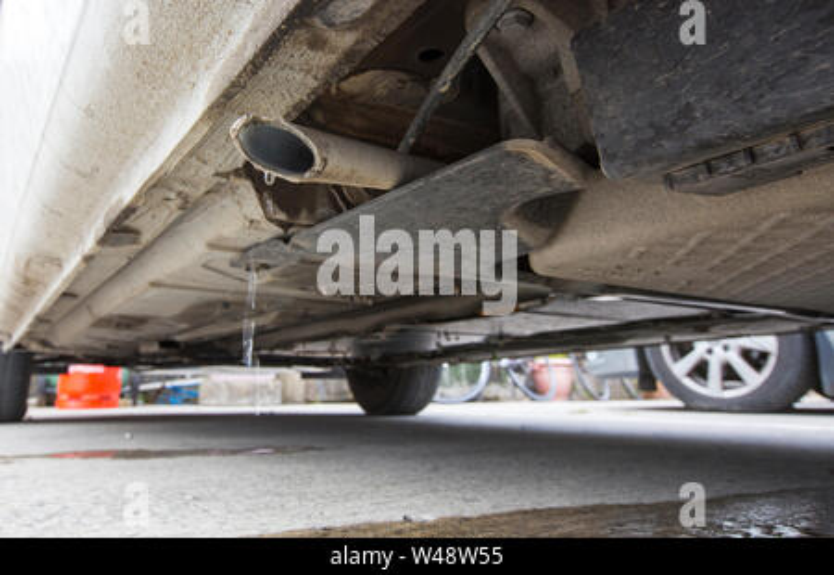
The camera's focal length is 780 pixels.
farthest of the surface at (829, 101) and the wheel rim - the wheel rim
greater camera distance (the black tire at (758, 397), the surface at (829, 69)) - the black tire at (758, 397)
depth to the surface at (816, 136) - 868 millimetres
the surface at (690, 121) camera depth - 886 millimetres
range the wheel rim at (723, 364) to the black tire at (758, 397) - 189 millimetres
